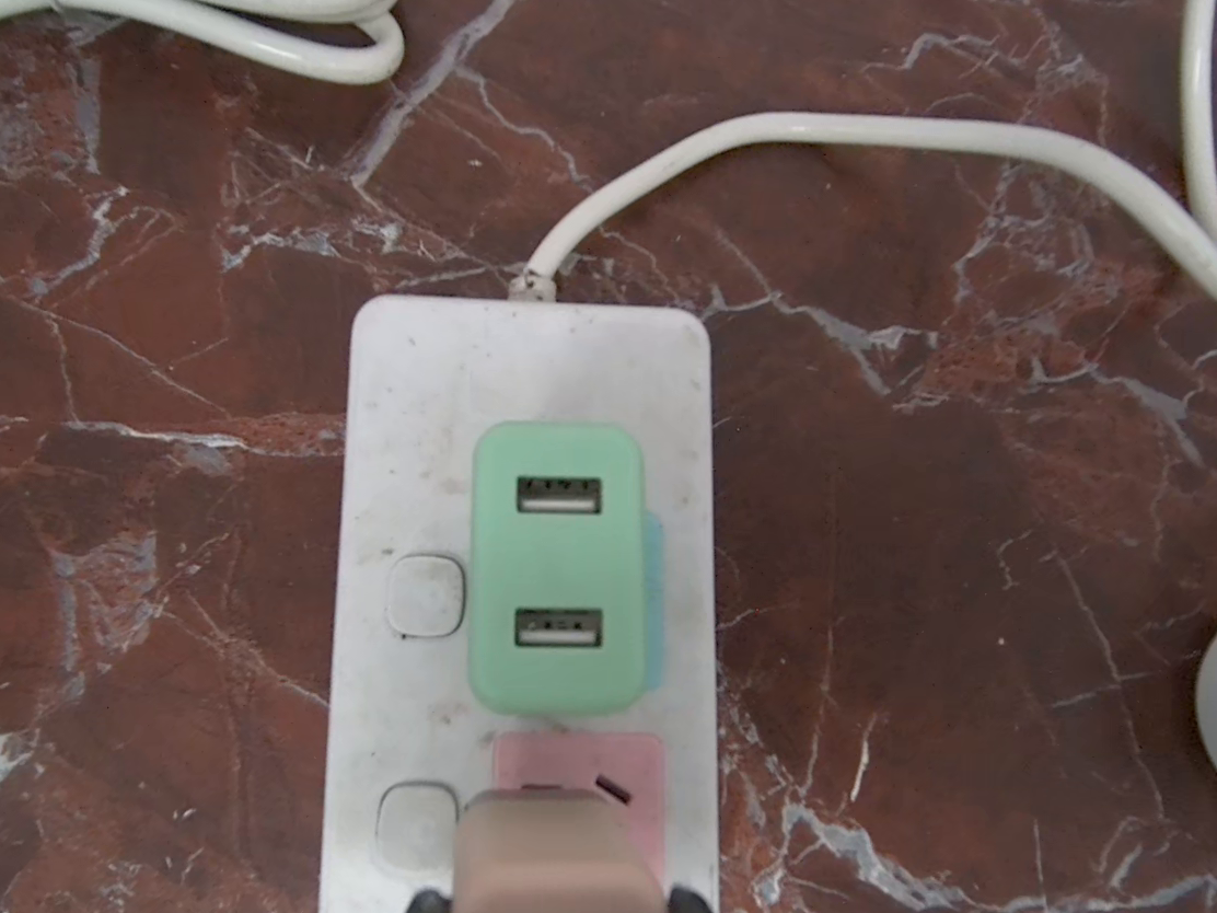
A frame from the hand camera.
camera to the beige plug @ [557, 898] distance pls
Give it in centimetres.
8.1 centimetres.
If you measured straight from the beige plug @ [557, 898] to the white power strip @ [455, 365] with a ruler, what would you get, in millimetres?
105 millimetres.
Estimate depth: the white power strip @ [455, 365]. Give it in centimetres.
15.8 centimetres.
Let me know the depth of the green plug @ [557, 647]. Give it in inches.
4.2 inches.
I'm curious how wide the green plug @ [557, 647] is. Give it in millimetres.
25 millimetres.
